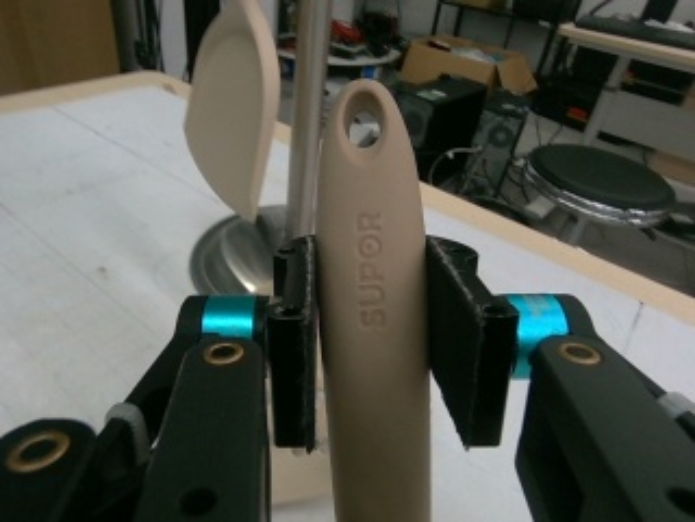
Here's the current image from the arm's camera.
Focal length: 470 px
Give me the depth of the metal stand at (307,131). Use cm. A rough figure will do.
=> 27 cm
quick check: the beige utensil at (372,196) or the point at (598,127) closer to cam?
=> the beige utensil at (372,196)
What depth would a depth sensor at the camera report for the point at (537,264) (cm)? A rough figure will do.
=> 37 cm
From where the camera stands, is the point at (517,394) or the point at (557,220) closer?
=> the point at (517,394)
